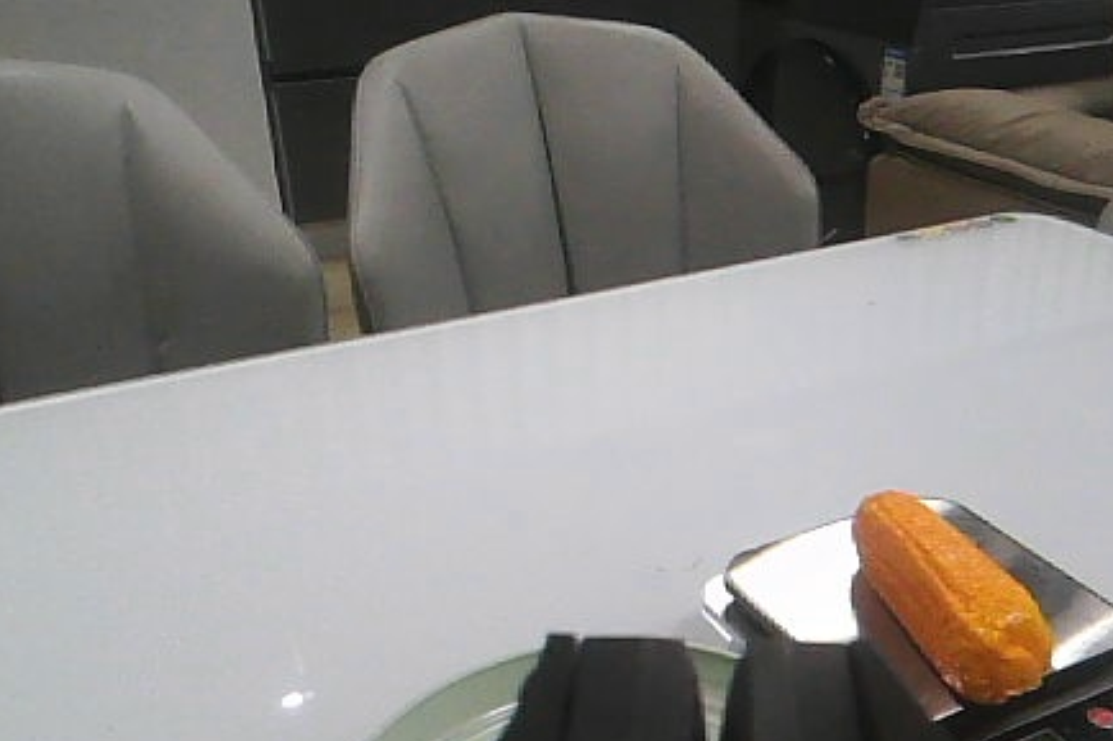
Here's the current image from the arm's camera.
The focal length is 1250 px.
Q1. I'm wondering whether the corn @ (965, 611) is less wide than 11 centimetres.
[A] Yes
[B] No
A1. [A] Yes

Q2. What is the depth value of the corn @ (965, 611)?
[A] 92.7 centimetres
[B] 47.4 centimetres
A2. [B] 47.4 centimetres

